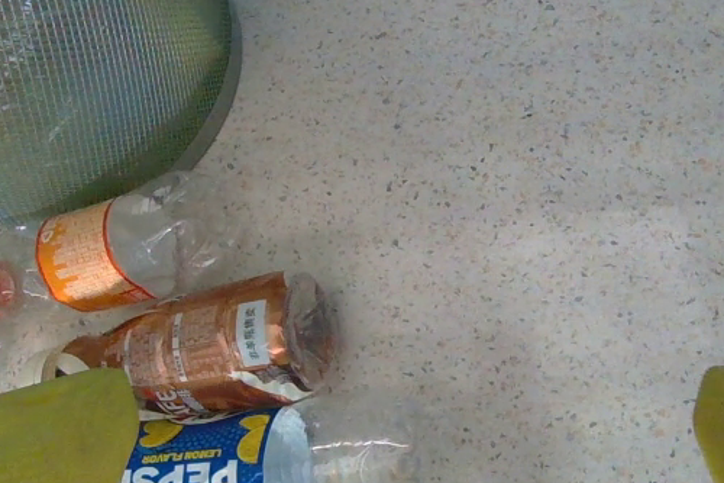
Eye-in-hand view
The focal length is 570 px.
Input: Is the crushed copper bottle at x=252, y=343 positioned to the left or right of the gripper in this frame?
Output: Left.
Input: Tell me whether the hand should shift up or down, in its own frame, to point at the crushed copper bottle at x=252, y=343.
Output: Down.
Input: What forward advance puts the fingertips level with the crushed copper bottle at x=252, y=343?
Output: 119 mm.
